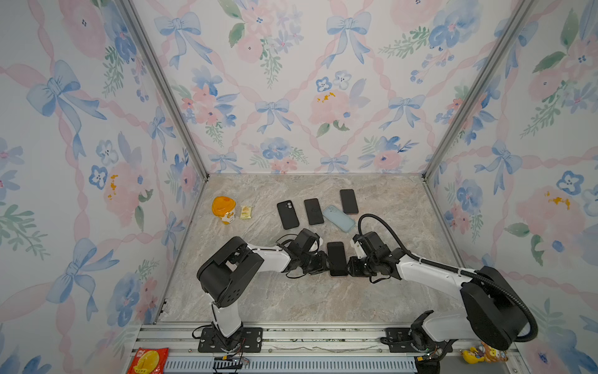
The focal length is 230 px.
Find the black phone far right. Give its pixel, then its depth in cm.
(349, 206), 109.7 cm
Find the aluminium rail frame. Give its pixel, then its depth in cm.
(361, 348), 74.8 cm
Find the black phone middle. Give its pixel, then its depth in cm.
(314, 214), 107.0 cm
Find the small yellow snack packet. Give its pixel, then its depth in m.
(246, 211), 1.069 m
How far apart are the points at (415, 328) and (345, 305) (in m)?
0.229
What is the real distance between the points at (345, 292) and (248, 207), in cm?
56.4
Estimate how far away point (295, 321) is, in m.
0.800
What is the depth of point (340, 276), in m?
0.890
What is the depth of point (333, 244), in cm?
97.3
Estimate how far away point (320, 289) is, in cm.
86.5
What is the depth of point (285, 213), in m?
1.084
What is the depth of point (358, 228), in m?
0.821
